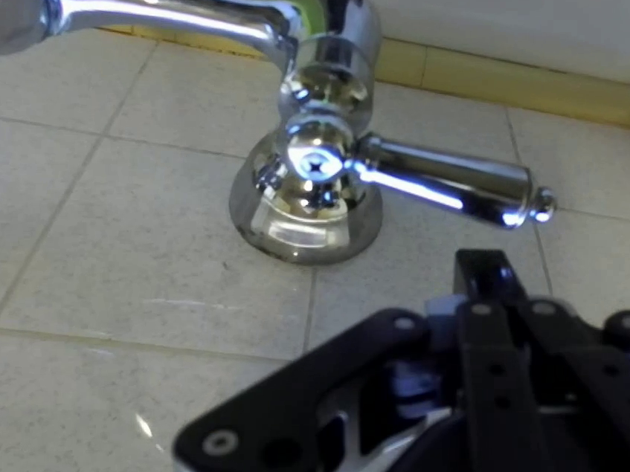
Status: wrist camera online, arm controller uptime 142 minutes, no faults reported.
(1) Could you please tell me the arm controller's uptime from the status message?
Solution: The arm controller's uptime is 142 minutes.
(2) How long would a straight line from pixel <94, 153> to the tap at <326, 83> be?
Solution: Roughly 15.1 centimetres.
(3) Estimate the true distance between pixel <112, 128> and pixel <132, 10>.
Solution: Roughly 10.6 centimetres.
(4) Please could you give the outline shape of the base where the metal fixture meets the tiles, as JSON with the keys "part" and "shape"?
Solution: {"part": "base", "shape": "round"}
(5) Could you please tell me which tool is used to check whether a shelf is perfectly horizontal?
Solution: A spirit level
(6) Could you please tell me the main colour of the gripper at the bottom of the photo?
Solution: Mostly black
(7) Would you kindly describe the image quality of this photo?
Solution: The image is a little soft and grainy, though the main objects are easy to make out.
